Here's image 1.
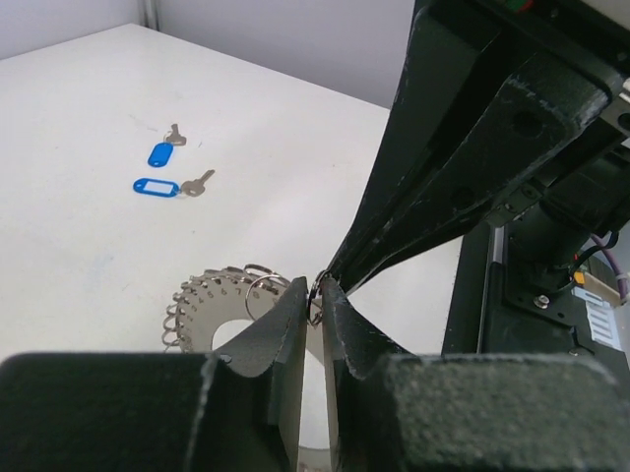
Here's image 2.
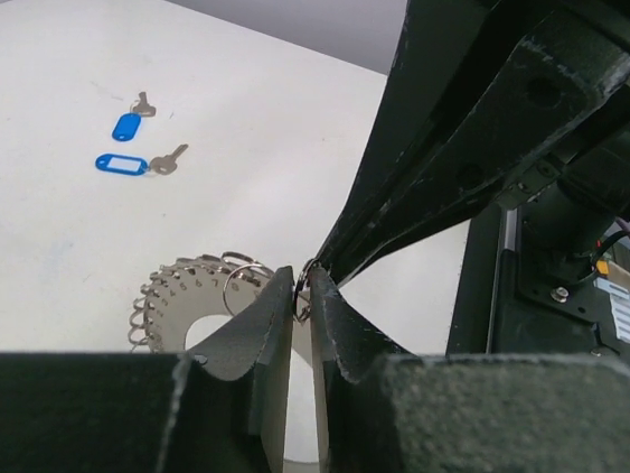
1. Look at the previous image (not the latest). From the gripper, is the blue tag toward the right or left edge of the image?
left
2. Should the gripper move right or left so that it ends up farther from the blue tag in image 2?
right
